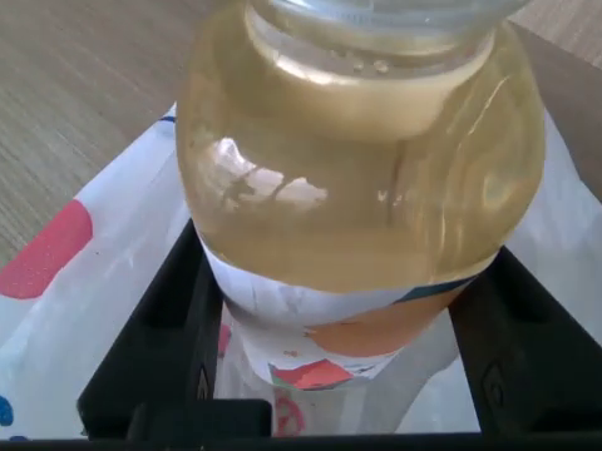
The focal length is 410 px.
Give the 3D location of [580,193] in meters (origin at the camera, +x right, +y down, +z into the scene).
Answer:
(0.171, -0.020, 0.252)

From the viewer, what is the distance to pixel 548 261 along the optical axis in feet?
0.743

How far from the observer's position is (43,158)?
0.222 metres

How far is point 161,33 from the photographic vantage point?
287mm

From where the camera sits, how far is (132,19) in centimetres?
29.1

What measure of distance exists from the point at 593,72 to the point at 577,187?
0.285ft

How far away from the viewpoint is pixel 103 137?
235 mm

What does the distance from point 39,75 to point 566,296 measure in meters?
0.334

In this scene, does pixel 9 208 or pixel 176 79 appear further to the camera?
pixel 176 79

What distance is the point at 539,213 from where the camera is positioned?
241 millimetres

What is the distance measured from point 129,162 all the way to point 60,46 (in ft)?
0.408

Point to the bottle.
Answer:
(356, 188)

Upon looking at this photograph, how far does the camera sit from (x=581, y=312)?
0.211 metres

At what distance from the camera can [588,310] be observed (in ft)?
0.696

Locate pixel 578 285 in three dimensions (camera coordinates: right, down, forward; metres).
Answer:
(0.148, 0.032, 0.220)

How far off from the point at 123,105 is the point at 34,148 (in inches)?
2.21
